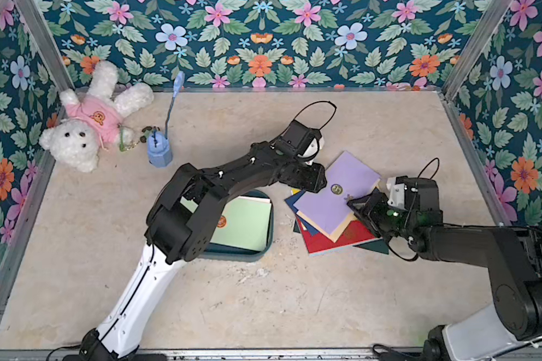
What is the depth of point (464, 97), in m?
1.20
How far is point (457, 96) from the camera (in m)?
1.24
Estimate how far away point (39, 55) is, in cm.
112.2
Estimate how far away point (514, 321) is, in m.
0.47
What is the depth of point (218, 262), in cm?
89.2
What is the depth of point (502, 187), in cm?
103.5
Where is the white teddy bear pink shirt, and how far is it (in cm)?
(87, 125), 101.9 cm
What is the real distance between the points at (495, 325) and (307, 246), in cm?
42.2
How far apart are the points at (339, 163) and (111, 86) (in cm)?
65.8
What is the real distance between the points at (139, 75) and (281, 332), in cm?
80.5
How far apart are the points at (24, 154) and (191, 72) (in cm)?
50.7
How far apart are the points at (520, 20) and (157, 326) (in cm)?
108.9
